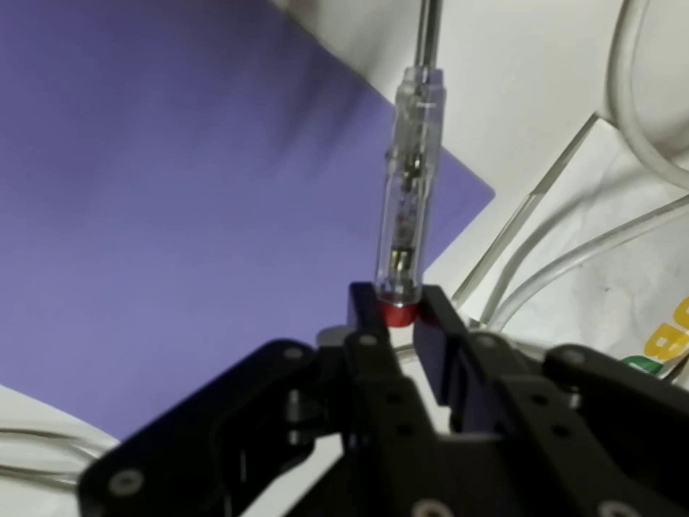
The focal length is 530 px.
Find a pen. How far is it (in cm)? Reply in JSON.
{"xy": [407, 194], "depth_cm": 15.8}
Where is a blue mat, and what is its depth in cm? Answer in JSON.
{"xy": [77, 216], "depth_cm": 26.5}
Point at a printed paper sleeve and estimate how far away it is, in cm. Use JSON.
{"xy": [644, 280], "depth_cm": 30.1}
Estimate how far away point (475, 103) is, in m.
0.259
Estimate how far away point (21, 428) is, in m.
0.322
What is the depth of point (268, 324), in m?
0.306
